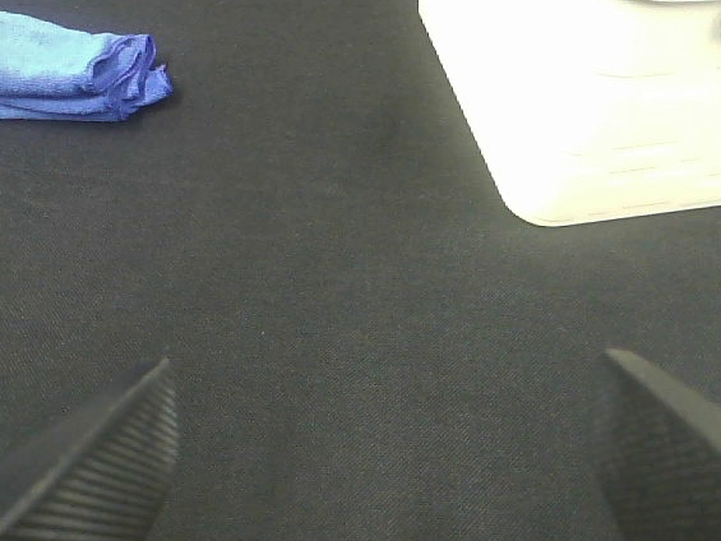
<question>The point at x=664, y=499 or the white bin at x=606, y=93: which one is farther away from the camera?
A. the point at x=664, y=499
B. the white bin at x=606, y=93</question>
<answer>B</answer>
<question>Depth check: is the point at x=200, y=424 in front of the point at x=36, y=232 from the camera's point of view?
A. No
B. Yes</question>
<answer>B</answer>
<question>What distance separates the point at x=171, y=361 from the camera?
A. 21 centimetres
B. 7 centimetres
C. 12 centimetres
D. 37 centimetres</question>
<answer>D</answer>
